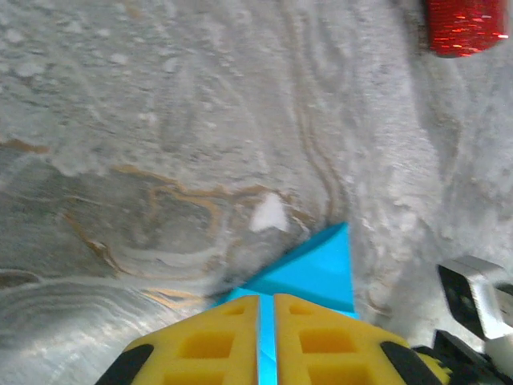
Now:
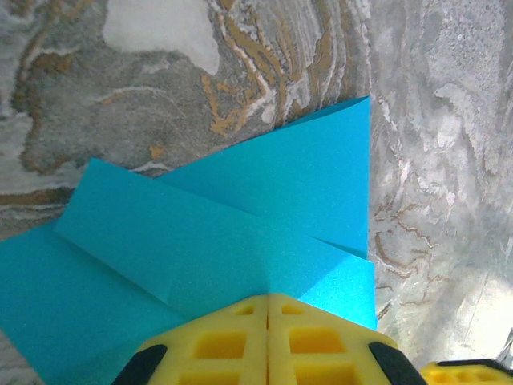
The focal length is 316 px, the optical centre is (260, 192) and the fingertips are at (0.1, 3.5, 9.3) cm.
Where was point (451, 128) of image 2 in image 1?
[410, 219]
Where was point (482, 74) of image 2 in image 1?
[427, 183]
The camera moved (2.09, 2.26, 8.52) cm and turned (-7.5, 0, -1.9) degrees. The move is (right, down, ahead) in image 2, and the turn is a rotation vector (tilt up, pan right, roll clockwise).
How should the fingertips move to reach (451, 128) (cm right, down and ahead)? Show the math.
In image 1: (410, 219)
Lens distortion: small
With the camera's turn undone = (410, 219) rotated by (7.5, 0, 1.9) degrees = (409, 183)
Disparity in y = 183 - 128 = 55 px
Pixels from centre = 183 - 192 = -9 px
Depth = (focal length · move down - pixels from centre · move ahead) / disparity = (316 · 2.26 - (-9) · 8.52) / 55 = (714.16 - (-76.68)) / 55 = 790.84 / 55 = 14.4 cm
Right of the camera = (x - centre x) · depth / focal length = (451 - 260) · 14.4 / 316 = 8.7 cm
Down from the camera = (y - centre y) · depth / focal length = (128 - 192) · 14.4 / 316 = -2.9 cm
Offset = (right, down, depth) - fingertips = (8.7, -2.9, 14.4) - (0.1, 3.5, 9.3) = (8.6, -6.4, 5.1) cm
If I closed now, would that point be between the fingertips? no
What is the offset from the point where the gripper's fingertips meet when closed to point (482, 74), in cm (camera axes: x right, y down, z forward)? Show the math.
In image 1: (427, 183)
Lens distortion: small
With the camera's turn undone = (427, 183) rotated by (7.5, 0, 1.9) degrees = (430, 147)
Disparity in y = 147 - 74 = 73 px
Pixels from centre = 147 - 192 = -45 px
Depth = (focal length · move down - pixels from centre · move ahead) / disparity = (316 · 2.26 - (-45) · 8.52) / 73 = (714.16 - (-383.4)) / 73 = 1097.56 / 73 = 15.0 cm
Right of the camera ≈ 10.7 cm
Down from the camera ≈ -5.8 cm
Offset = (right, down, depth) - fingertips = (10.7, -5.8, 15.0) - (0.1, 3.5, 9.3) = (10.6, -9.3, 5.7) cm
If I closed now, would that point be between the fingertips? no
